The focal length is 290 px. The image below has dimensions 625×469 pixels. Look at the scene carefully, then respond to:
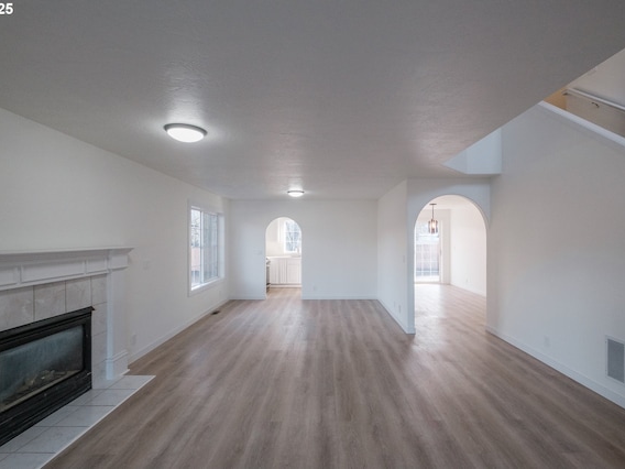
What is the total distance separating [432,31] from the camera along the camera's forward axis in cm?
132

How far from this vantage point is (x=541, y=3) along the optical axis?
3.81 feet

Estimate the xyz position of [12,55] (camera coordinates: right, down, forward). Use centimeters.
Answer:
(-156, -93, 153)

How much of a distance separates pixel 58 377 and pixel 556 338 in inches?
207

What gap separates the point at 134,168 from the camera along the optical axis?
3680 millimetres

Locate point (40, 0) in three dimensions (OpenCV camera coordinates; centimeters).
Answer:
(-109, -94, 117)

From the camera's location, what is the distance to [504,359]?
144 inches

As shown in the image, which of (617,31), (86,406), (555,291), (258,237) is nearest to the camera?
(617,31)

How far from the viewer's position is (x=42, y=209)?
8.22 feet

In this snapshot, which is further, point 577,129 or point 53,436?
point 577,129

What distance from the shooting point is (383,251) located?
6.54 metres

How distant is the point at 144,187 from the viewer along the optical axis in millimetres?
3871

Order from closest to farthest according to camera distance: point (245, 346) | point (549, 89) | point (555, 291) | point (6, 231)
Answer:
point (549, 89)
point (6, 231)
point (555, 291)
point (245, 346)

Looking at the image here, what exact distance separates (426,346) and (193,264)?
14.0 feet

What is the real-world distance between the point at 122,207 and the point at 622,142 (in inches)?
203

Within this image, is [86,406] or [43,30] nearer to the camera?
[43,30]

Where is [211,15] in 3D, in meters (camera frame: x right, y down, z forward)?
(-0.43, -0.93, 1.24)

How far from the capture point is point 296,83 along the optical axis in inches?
69.8

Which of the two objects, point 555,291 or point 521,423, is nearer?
point 521,423

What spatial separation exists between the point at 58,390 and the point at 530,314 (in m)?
5.30

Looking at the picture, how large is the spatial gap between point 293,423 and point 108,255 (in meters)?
2.56

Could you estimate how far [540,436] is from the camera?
2233 mm

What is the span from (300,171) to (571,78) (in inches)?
114
